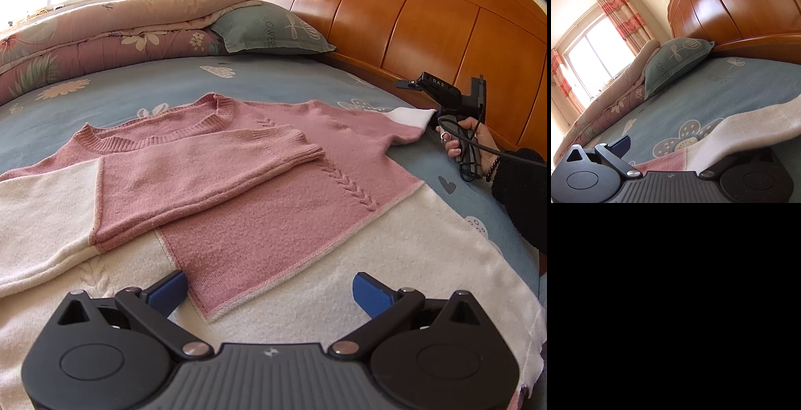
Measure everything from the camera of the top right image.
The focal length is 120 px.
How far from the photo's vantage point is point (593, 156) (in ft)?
0.24

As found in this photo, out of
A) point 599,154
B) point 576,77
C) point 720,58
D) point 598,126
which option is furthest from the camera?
point 576,77

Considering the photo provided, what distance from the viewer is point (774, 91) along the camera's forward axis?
0.559 feet

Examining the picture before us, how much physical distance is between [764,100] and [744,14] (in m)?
0.27

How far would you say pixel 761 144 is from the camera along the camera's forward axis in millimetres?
76

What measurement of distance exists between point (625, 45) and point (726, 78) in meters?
2.41

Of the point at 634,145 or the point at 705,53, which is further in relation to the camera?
the point at 705,53

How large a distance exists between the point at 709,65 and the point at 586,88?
2.72m

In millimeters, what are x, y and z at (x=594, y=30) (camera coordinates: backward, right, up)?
(-1956, -1707, 1545)

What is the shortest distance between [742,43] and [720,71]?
0.13 metres

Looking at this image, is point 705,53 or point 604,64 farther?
point 604,64

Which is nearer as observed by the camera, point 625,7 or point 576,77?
point 625,7

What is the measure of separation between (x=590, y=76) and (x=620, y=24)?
49.05 inches

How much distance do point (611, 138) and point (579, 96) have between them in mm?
2364

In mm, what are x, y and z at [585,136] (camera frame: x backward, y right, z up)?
(-781, -715, -269)

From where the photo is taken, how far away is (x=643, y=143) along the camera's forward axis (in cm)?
30.7

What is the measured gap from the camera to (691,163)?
0.15 m

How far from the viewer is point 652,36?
6.602 feet

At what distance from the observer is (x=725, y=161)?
0.217ft

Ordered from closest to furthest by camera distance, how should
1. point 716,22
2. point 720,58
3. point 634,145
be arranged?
point 634,145 < point 716,22 < point 720,58

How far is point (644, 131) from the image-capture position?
362 mm

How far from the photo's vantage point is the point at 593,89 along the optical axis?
2298 mm

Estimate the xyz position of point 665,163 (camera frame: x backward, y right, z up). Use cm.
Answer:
(-19.1, -1.7, -10.3)
